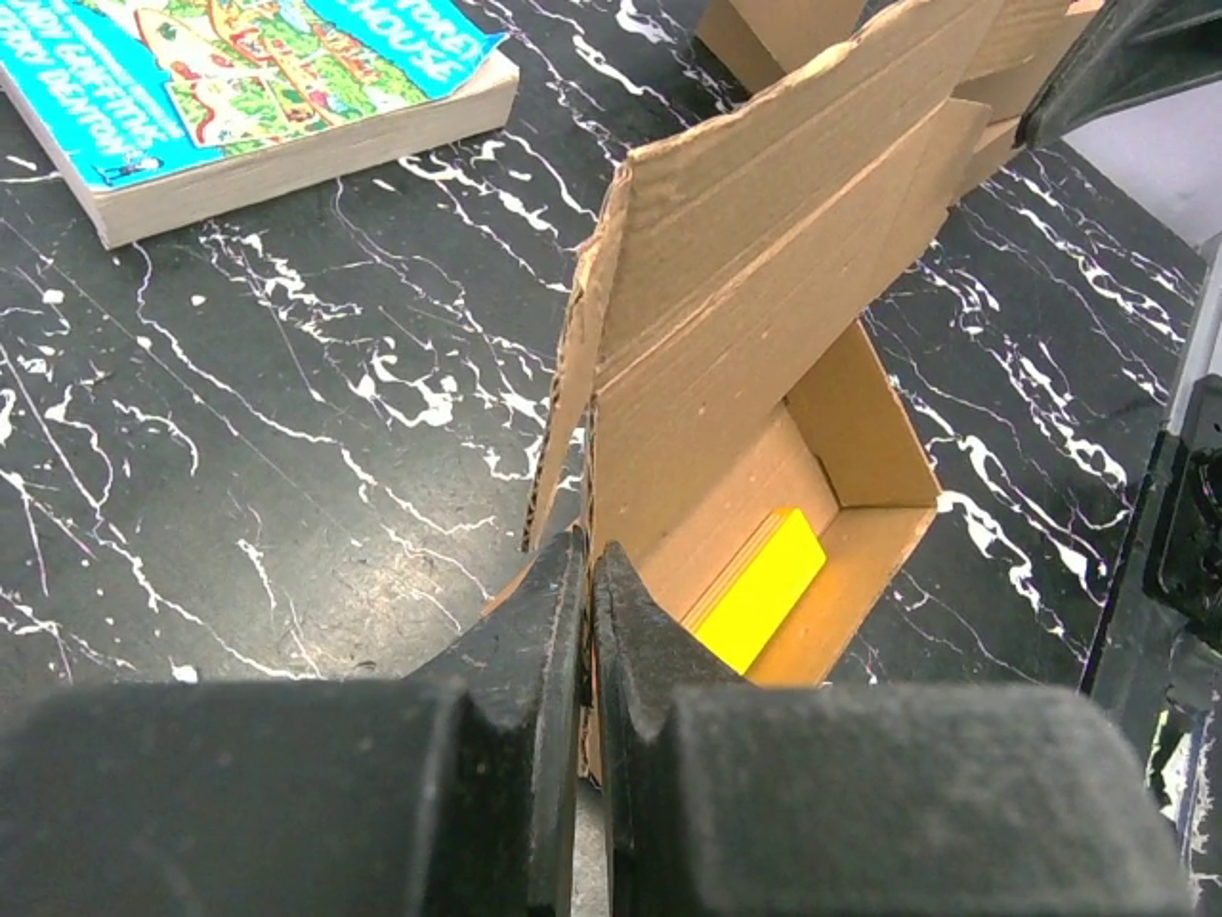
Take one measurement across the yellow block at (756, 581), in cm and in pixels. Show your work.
Actual span ≈ 3.1 cm
Edge pixels: (732, 561), (790, 608)
Apparent span = √((790 - 732)² + (608 - 561)²) = 75 px
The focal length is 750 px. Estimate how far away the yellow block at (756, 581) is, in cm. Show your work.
Depth = focal length · actual span / apparent span = 750 · 3.1 / 75 = 31.0 cm
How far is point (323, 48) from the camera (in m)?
0.335
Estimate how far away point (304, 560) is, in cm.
27.0
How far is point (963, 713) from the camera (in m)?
0.033
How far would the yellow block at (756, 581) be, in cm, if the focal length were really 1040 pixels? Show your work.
Depth = focal length · actual span / apparent span = 1040 · 3.1 / 75 = 43.0 cm
